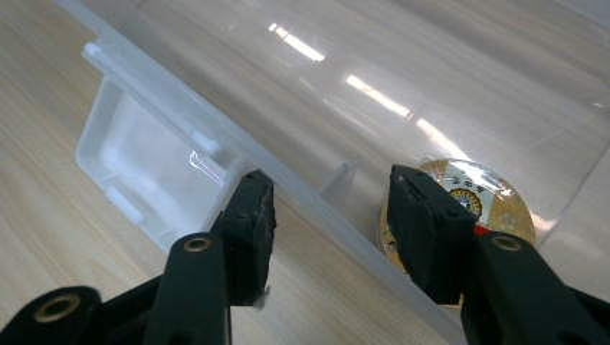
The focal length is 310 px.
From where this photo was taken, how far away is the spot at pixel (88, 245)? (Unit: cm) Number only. 18.5
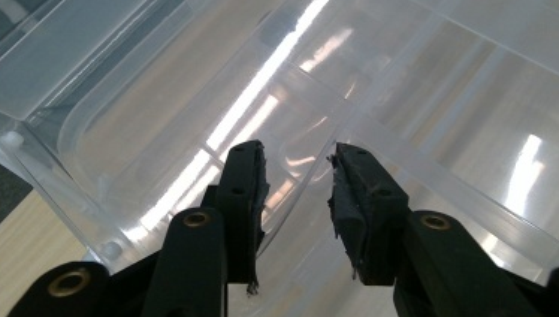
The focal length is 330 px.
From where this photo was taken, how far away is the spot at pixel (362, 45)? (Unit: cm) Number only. 29.7
